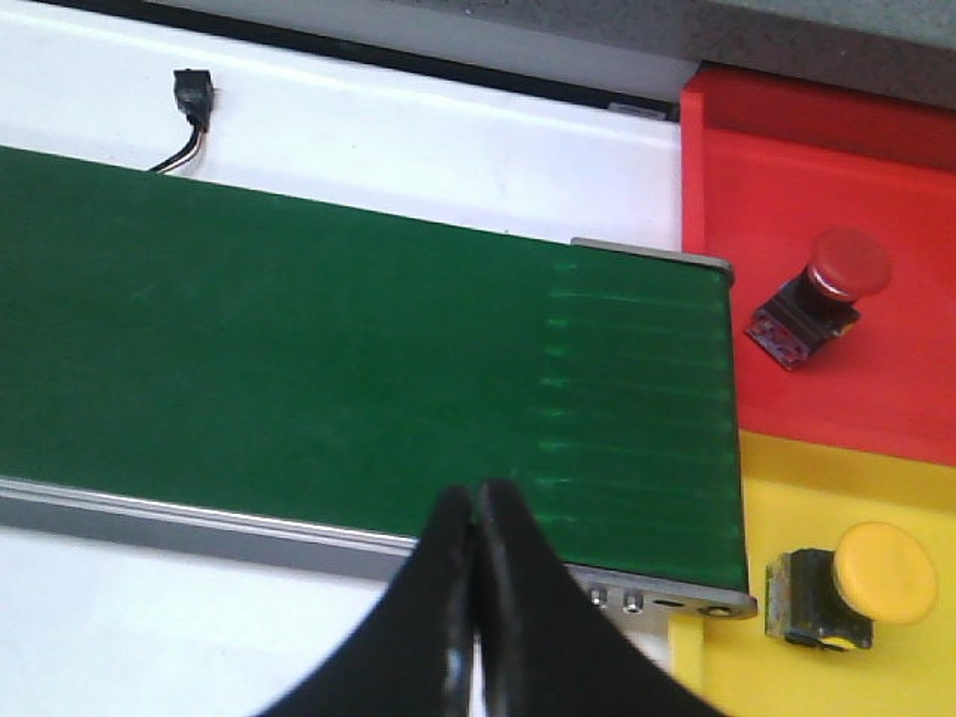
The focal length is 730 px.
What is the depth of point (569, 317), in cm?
32.4
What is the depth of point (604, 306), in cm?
32.9
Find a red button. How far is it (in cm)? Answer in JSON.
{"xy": [847, 268], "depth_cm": 34.7}
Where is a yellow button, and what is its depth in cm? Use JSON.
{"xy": [885, 574], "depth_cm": 27.4}
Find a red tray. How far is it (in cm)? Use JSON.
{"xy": [787, 160], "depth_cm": 48.6}
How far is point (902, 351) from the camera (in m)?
0.420
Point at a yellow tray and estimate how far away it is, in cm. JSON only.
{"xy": [808, 492], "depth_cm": 36.7}
